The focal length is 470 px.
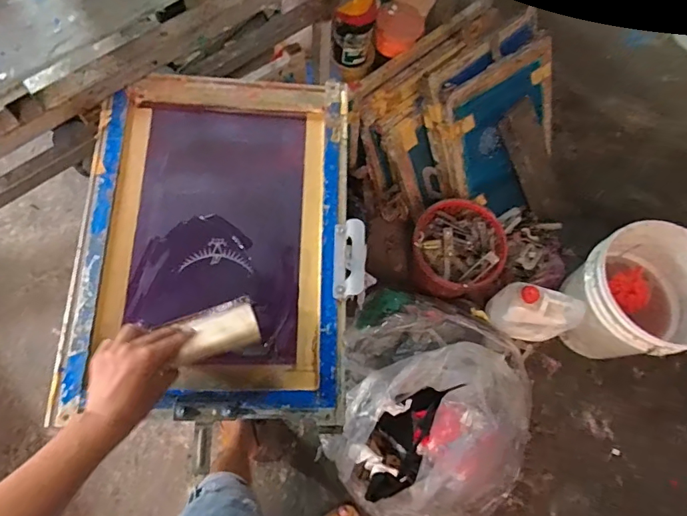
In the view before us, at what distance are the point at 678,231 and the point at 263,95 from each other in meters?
1.050

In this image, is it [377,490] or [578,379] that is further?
[578,379]

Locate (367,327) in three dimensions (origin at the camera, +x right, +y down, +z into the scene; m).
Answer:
(0.062, 0.184, 1.246)

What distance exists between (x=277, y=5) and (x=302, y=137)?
23.5cm

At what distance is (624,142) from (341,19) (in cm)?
101.1

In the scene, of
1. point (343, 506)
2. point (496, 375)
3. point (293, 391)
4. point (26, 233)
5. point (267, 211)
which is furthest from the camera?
point (26, 233)

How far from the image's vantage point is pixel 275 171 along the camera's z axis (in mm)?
774

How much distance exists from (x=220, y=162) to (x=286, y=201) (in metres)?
0.130

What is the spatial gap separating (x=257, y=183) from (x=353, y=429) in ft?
2.218

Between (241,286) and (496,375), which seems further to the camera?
(496,375)

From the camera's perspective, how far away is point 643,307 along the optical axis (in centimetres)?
124.4

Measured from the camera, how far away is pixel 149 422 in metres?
1.259

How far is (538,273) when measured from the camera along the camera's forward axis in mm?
1302

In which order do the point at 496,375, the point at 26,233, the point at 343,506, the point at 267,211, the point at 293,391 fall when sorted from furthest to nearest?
1. the point at 26,233
2. the point at 343,506
3. the point at 496,375
4. the point at 267,211
5. the point at 293,391

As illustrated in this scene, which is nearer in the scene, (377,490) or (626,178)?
(377,490)

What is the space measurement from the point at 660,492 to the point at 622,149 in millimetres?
1004

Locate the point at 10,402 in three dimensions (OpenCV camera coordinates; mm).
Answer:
(-904, 392, 1282)

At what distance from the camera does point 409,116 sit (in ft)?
4.045

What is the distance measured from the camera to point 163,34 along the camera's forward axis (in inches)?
29.27

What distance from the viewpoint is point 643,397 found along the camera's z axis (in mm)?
1267

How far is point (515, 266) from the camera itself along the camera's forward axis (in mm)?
1300

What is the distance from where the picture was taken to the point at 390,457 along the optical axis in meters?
1.163

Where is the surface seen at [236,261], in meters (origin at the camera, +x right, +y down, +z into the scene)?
(-0.166, 0.005, 0.733)
